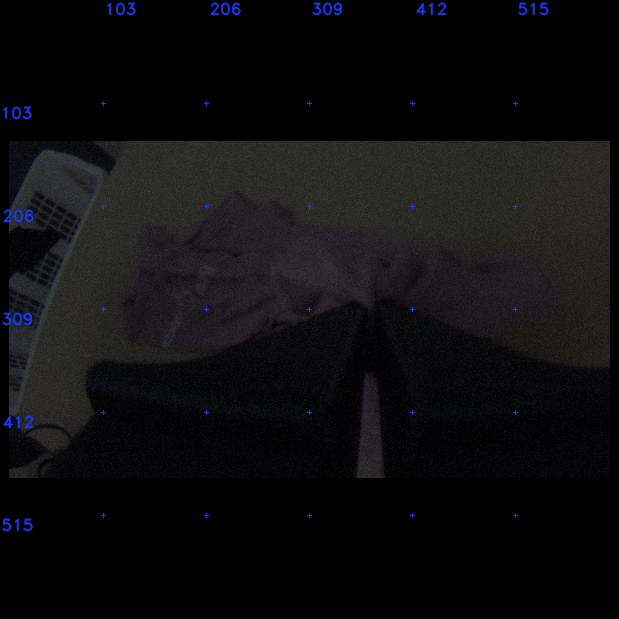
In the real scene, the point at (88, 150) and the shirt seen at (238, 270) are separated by one hundred forty-five centimetres, point to point.
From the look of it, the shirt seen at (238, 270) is forty-eight centimetres from the camera.
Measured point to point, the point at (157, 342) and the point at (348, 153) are thirty-five centimetres apart.
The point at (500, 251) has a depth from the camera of thirty-six centimetres.
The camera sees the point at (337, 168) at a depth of forty-six centimetres.
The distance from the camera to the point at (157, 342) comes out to fifty-one centimetres.
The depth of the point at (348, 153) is forty-six centimetres.
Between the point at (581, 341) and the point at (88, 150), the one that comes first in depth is the point at (581, 341).
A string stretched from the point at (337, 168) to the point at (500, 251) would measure twenty-two centimetres.
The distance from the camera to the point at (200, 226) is fifty-two centimetres.
